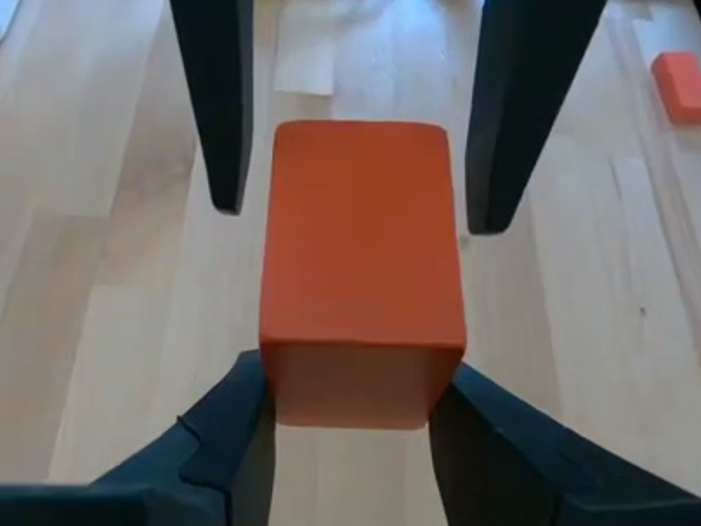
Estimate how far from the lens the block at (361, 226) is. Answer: approximately 0.091 meters
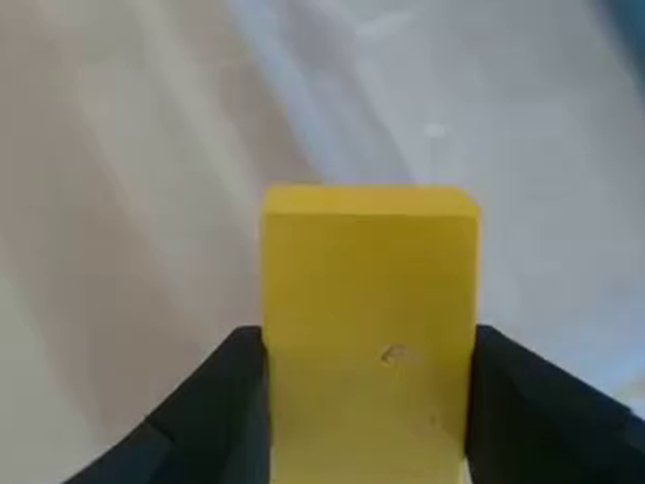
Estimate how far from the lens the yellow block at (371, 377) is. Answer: approximately 0.097 meters
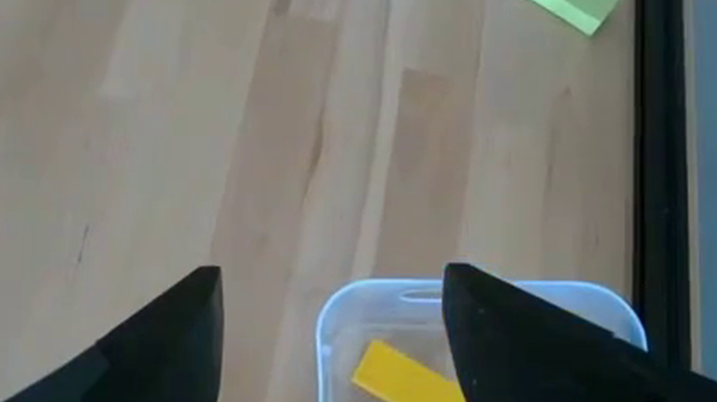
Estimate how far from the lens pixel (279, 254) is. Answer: approximately 0.338 meters
